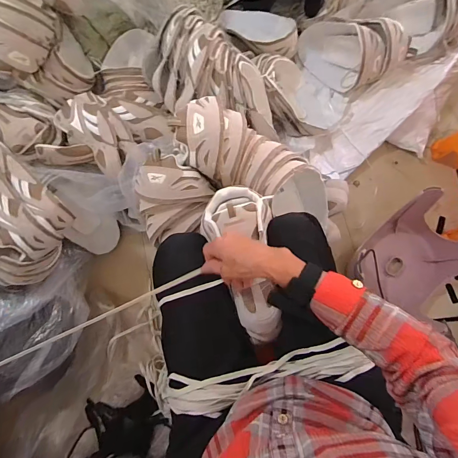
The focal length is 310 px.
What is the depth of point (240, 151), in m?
0.584
